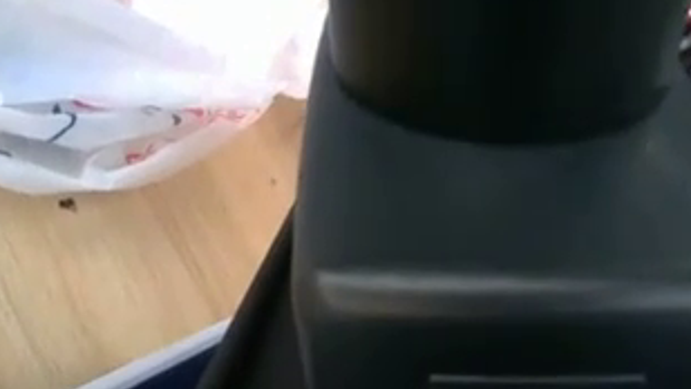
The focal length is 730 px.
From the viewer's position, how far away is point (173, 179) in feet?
0.904

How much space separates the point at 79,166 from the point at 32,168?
1.3 centimetres

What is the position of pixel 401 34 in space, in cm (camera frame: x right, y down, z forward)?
(0.5, -1.3, 6.1)

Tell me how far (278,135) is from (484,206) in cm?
32.7

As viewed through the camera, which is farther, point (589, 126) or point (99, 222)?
point (99, 222)

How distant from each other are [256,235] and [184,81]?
0.094 meters

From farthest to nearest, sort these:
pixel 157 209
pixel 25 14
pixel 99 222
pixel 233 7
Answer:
pixel 233 7 → pixel 157 209 → pixel 99 222 → pixel 25 14

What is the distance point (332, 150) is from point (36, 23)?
153mm

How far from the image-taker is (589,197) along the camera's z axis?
58 mm

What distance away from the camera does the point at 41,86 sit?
0.635ft

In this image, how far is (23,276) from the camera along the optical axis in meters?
0.190

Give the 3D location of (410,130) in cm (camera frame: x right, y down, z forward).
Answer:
(0.6, -0.5, 6.5)

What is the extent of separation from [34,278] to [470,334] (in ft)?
0.542

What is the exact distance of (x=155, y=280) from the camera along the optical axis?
234 mm

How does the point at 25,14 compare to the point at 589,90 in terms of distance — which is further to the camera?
the point at 25,14

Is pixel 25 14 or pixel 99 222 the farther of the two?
pixel 99 222

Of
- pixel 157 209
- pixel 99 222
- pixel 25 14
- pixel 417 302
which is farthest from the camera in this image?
pixel 157 209

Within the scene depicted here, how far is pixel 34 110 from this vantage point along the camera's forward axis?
0.192 m

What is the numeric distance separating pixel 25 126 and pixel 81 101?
17mm

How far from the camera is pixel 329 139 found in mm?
65

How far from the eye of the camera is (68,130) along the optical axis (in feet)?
0.655

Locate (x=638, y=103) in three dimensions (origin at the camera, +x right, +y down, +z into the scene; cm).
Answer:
(2.6, -0.8, 6.3)

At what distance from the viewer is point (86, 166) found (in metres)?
0.203
